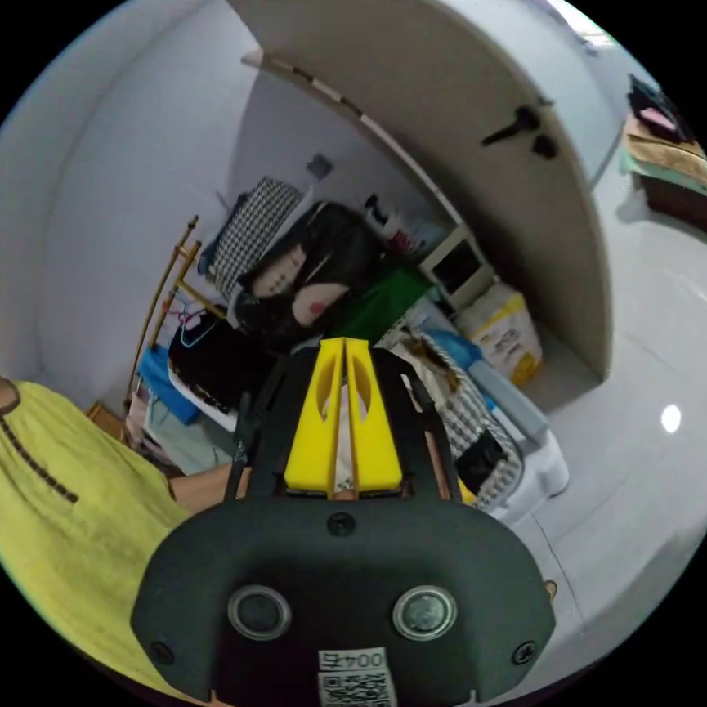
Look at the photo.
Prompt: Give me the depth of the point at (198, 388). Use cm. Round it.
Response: Depth: 119 centimetres.

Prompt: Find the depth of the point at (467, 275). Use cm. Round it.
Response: 142 centimetres, roughly.

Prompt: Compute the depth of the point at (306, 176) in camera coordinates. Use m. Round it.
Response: That's 1.42 metres.

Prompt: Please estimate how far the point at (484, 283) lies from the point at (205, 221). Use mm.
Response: Around 2213 millimetres, point to point.

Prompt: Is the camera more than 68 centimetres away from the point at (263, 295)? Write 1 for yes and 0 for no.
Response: 1

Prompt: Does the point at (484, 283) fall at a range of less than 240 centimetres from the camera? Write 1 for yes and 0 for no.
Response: 1

